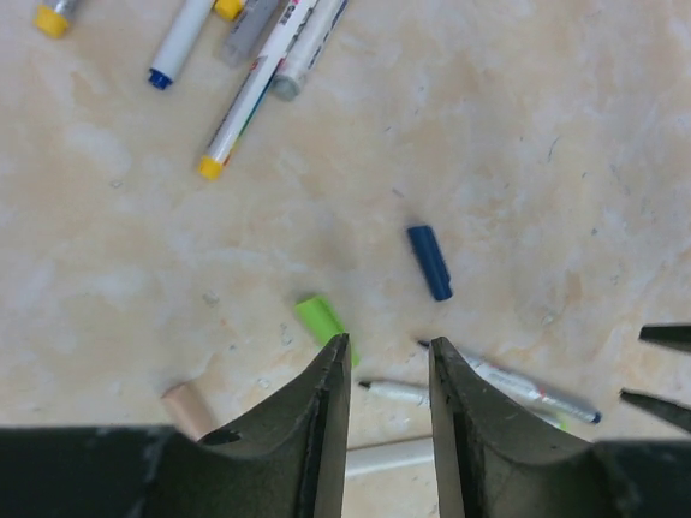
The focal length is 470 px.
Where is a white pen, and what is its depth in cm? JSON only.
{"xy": [516, 385], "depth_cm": 26.6}
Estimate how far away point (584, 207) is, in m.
0.29
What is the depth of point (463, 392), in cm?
9.7
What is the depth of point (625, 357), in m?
0.31
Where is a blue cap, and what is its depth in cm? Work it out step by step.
Location: (422, 237)
Endpoints: (418, 226), (445, 300)
Span in pixels = sqrt((445 - 418)^2 + (300 - 226)^2) = 79 px
Actual span ≈ 4.1 cm
Depth = focal length * actual span / span in pixels = 470 * 4.1 / 79 = 24.4 cm
